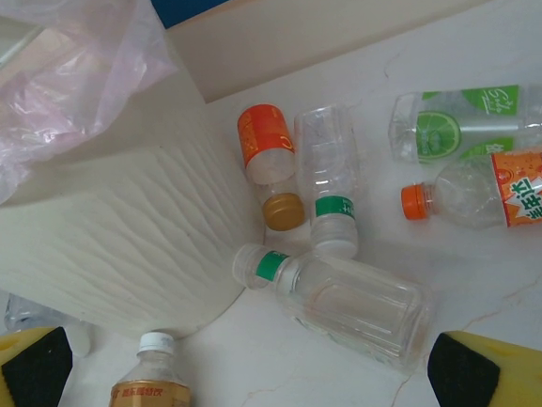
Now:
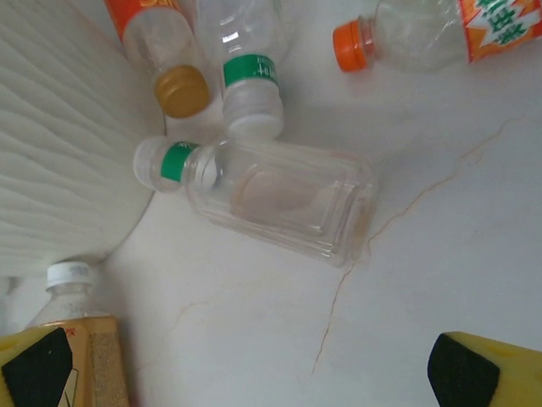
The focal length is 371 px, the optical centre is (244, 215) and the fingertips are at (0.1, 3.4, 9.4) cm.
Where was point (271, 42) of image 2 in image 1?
[352, 189]
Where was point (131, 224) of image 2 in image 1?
[217, 312]
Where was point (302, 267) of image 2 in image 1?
[365, 370]
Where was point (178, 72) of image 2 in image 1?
[286, 197]
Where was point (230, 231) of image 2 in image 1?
[305, 330]
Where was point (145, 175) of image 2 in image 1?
[241, 271]
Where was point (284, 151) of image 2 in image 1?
[359, 270]
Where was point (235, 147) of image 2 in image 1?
[320, 261]
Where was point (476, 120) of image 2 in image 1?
[515, 271]
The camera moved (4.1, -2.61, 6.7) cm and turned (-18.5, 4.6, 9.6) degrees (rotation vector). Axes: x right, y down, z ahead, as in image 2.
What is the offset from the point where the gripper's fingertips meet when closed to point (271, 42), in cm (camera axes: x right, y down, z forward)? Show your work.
Match in image 1: (352, 189)
Lens distortion: small
Corrected for the turn = (352, 189) rotated by (18.5, -4.6, -9.6) degrees = (311, 47)
Disparity in x = 311 - 271 = 40 px
Pixels from centre = 311 - 244 = 67 px
Depth = (focal length · move right - pixels from centre · move ahead) / disparity = (371 · 4.1 - 67 · 6.7) / 40 = (1521.1 - 448.9) / 40 = 1072.2 / 40 = 26.8 cm
Right of the camera = (x - centre x) · depth / focal length = (271 - 244) · 26.8 / 371 = 2.0 cm
Down from the camera = (y - centre y) · depth / focal length = (42 - 215) · 26.8 / 371 = -12.5 cm
From the fingertips = (right, down, depth) - fingertips = (2.0, -12.5, 26.8) - (0.1, 3.4, 9.4) = (1.9, -15.9, 17.4) cm
Between the fingers? no
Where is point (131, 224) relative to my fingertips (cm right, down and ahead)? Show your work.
Match in image 1: (217, 312)
Lens distortion: small
Corrected for the turn = (217, 312) rotated by (18.5, -4.6, -9.6) degrees = (194, 196)
Disparity in x = 194 - 131 = 63 px
Pixels from centre = 194 - 244 = -50 px
Depth = (focal length · move right - pixels from centre · move ahead) / disparity = (371 · 4.1 - (-50) · 6.7) / 63 = (1521.1 - (-335)) / 63 = 1856.1 / 63 = 29.5 cm
Right of the camera = (x - centre x) · depth / focal length = (131 - 244) · 29.5 / 371 = -9.0 cm
Down from the camera = (y - centre y) · depth / focal length = (224 - 215) · 29.5 / 371 = 0.7 cm
From the fingertips = (right, down, depth) - fingertips = (-9.0, 0.7, 29.5) - (0.1, 3.4, 9.4) = (-9.1, -2.7, 20.1) cm
Between the fingers? no
